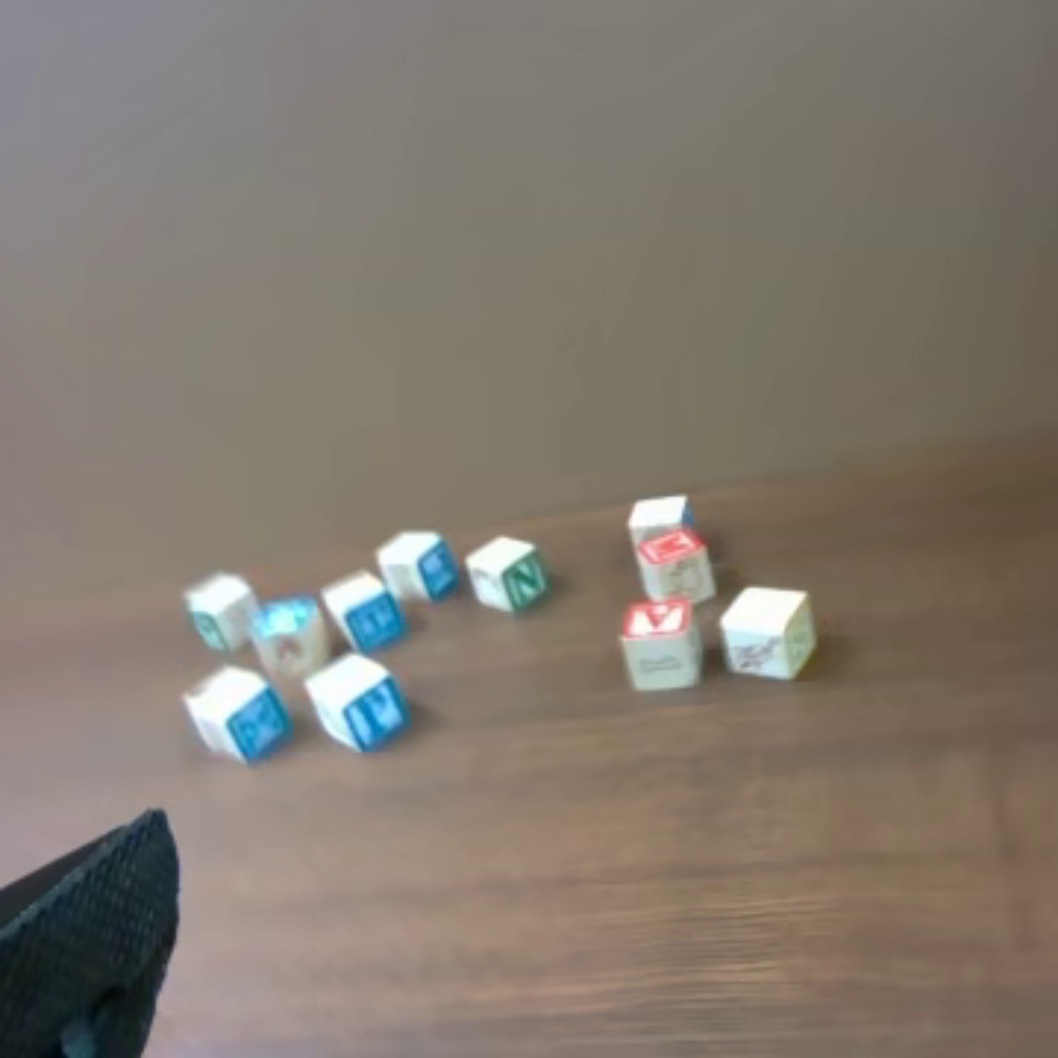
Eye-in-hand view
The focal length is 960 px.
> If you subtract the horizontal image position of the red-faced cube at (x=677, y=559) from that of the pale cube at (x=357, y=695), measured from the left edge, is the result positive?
no
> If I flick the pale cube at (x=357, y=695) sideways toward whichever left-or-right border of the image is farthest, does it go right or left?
right
